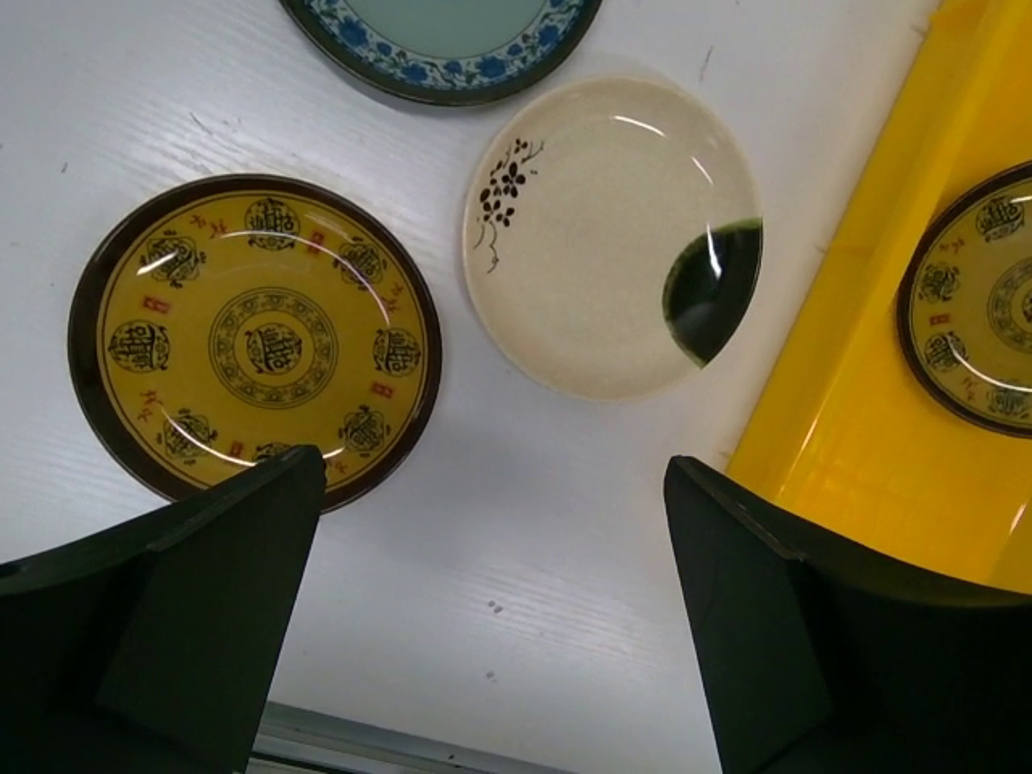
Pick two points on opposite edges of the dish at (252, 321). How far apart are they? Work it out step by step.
True size ≈ 15.0 cm
Opposite edges: (69, 326), (441, 352)
Size in the image = √((441 - 69)² + (352 - 326)²) = 373 px
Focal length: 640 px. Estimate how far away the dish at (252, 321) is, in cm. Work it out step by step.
Distance from the camera = focal length · true size / size in the image = 640 · 15.0 / 373 = 25.7 cm
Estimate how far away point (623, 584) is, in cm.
35.1
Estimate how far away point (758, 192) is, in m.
0.326
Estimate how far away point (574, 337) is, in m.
0.318
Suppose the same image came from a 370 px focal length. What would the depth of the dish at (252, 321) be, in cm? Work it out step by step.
Distance from the camera = focal length · true size / size in the image = 370 · 15.0 / 373 = 14.9 cm
